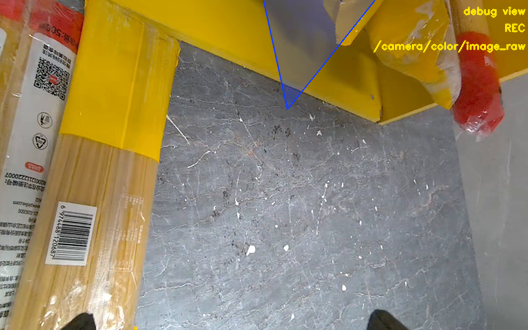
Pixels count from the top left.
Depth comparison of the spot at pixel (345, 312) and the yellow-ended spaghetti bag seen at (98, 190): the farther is the spot at pixel (345, 312).
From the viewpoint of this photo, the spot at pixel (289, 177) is 36.4 cm away.
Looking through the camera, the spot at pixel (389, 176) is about 51.9 cm away.
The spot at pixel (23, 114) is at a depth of 17.4 cm.
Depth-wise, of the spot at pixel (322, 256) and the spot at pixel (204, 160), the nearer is the spot at pixel (204, 160).
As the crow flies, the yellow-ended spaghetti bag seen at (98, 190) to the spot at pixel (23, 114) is 6.8 cm.
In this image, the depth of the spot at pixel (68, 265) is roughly 17.2 cm.
